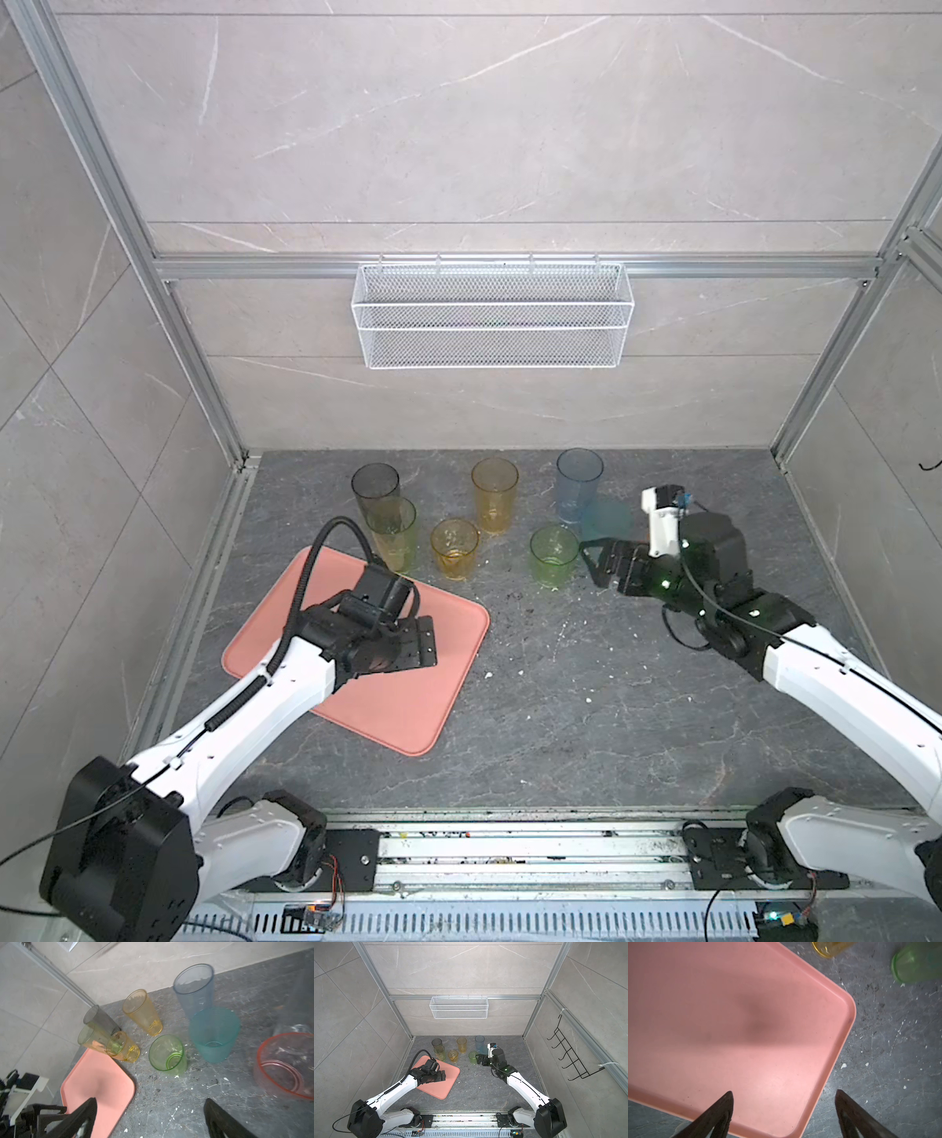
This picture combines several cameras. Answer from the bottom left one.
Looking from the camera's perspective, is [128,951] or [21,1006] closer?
[128,951]

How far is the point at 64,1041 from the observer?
2.157 feet

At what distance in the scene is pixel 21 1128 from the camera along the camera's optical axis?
0.219 meters

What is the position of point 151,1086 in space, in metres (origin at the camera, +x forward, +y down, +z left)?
(0.322, 0.127, -0.003)

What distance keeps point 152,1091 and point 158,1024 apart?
19.4cm

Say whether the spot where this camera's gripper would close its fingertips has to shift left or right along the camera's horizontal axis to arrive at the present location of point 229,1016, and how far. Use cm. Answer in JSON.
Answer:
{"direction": "right", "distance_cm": 14.3}

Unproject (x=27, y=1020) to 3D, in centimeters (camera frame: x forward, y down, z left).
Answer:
(52.9, -8.9, 58.9)

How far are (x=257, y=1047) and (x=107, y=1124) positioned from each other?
1.450 ft

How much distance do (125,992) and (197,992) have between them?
0.492 meters

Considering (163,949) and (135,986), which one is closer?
(163,949)

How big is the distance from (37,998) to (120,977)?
1.429 ft

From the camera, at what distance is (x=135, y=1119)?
0.302 metres

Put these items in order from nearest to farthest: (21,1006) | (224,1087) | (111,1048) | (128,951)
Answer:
(224,1087) < (111,1048) < (128,951) < (21,1006)

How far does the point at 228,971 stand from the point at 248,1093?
356 mm

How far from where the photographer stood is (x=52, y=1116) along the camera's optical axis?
242mm

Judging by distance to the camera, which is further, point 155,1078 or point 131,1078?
point 131,1078

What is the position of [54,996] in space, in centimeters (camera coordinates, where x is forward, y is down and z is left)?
(61.4, -22.8, 53.4)

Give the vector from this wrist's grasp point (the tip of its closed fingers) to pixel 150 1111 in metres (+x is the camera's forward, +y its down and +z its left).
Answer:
(0.197, 0.128, -0.002)

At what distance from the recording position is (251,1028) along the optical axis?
10.45 inches

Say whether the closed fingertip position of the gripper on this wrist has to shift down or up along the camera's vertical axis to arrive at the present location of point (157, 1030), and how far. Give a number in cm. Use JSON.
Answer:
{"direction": "up", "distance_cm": 8.2}

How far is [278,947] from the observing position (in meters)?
0.310

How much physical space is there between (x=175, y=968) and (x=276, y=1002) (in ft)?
1.052

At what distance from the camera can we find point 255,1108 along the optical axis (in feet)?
0.670

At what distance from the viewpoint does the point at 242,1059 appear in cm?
24.7

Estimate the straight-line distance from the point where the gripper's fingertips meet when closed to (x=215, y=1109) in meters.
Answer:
0.052

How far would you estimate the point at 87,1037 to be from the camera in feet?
1.275

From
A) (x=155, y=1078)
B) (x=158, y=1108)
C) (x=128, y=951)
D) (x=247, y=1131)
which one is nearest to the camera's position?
(x=247, y=1131)
